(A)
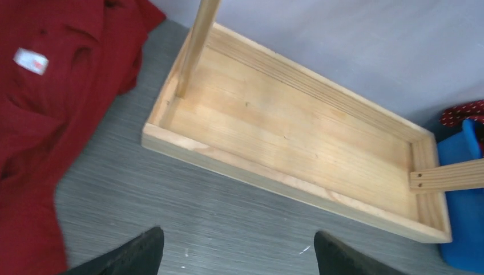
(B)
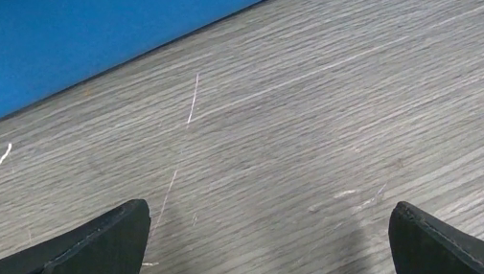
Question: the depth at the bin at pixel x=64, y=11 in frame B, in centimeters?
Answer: 16.2 centimeters

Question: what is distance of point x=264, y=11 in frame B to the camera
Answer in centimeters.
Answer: 22.6 centimeters

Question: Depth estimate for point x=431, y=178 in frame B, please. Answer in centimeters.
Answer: 18.0 centimeters

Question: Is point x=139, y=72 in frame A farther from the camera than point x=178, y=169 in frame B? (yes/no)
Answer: yes

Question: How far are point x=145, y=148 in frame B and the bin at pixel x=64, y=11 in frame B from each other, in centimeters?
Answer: 6.6 centimeters

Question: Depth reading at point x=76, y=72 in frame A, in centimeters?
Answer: 29.5 centimeters

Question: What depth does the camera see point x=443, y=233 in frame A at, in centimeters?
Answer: 42.8 centimeters

